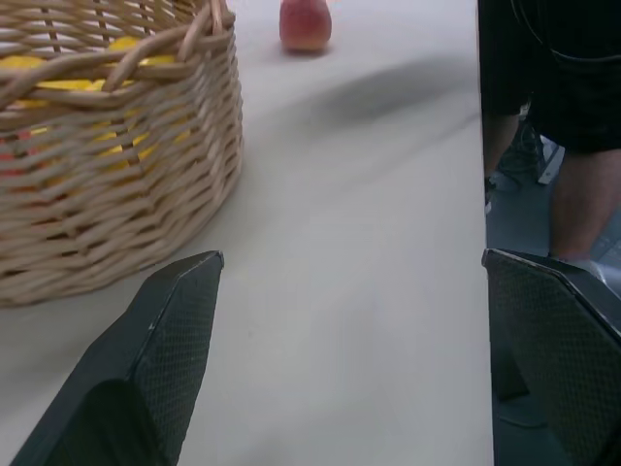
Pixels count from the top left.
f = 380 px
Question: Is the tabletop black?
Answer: No, it's white.

Question: depth of the peach located at 305,22
Report lengths in m.
Answer: 0.389

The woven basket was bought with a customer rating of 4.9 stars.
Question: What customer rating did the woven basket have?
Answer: The woven basket had a rating of 4.9 stars.

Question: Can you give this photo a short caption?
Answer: Gripper reaching over a white table

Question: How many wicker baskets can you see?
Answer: There is one wicker basket.

